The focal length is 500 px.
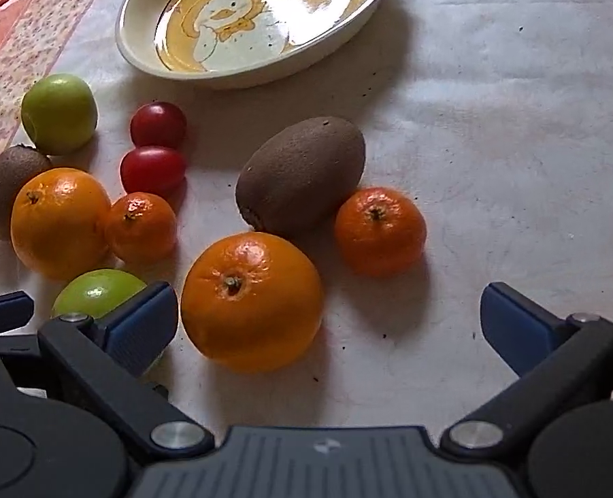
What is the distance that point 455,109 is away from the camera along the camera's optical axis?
25.2 cm

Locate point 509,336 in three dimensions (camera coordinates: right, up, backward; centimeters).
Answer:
(5.0, -2.3, -11.9)

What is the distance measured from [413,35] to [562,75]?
9.3 cm

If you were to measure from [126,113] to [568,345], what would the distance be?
30.9cm

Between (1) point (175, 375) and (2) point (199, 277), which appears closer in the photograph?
(2) point (199, 277)

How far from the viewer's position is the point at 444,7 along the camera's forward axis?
0.285 m

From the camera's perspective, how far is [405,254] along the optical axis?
206mm

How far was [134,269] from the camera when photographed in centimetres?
26.1

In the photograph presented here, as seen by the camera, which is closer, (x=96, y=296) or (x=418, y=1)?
(x=96, y=296)

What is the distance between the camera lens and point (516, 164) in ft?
0.753

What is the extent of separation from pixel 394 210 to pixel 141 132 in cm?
15.7

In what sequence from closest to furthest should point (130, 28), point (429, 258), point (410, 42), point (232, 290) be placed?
point (232, 290) < point (429, 258) < point (410, 42) < point (130, 28)

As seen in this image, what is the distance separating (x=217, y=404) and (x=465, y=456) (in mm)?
177

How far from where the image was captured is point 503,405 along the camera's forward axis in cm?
6.7

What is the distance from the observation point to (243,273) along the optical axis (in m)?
0.195

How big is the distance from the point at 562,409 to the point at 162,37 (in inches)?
13.53

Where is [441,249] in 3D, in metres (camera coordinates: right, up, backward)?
(0.060, -0.001, -0.223)

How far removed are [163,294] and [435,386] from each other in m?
0.122

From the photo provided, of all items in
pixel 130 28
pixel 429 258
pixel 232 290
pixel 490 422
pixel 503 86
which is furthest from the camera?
pixel 130 28

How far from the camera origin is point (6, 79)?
38.7cm

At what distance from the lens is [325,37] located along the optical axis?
24.9cm

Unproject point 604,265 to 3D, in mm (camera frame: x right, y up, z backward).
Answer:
(131, -12, -198)

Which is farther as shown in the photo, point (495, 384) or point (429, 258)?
point (429, 258)
